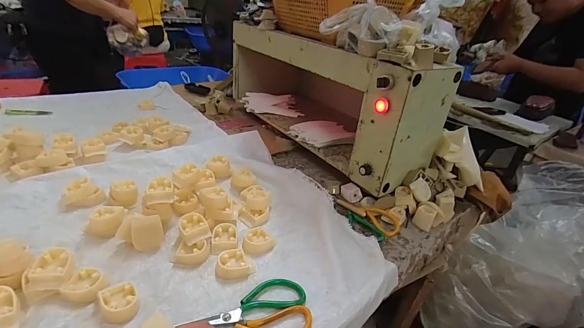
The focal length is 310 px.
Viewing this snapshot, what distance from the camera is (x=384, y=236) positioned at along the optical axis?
0.62m

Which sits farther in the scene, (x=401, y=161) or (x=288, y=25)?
(x=288, y=25)

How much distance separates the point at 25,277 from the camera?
44.5 cm

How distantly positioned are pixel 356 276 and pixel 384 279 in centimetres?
4.9

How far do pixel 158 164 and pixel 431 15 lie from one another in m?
0.74

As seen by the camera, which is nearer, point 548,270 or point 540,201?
point 548,270

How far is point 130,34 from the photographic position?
56.18 inches

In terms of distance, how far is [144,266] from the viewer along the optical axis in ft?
1.68

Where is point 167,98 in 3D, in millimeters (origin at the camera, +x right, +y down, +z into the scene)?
(-499, -262, 1228)

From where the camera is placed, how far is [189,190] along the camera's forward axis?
0.67 meters

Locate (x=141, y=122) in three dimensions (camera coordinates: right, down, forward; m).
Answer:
(-0.460, -0.126, 0.939)

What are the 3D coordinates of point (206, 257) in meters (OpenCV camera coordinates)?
(-0.151, 0.164, 0.539)

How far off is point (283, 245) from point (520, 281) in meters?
0.69

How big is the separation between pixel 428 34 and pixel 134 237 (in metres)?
0.75

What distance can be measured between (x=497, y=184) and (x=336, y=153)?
1.312 ft

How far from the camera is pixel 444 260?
0.74 meters

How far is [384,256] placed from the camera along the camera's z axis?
0.58m

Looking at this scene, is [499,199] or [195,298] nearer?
[195,298]

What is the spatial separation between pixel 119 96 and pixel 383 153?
1.09 meters

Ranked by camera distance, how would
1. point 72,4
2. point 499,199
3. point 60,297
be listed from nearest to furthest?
point 60,297, point 499,199, point 72,4

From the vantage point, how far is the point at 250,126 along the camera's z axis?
1.06 meters

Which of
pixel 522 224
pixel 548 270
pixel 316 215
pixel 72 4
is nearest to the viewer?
pixel 316 215

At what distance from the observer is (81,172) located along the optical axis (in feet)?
2.26
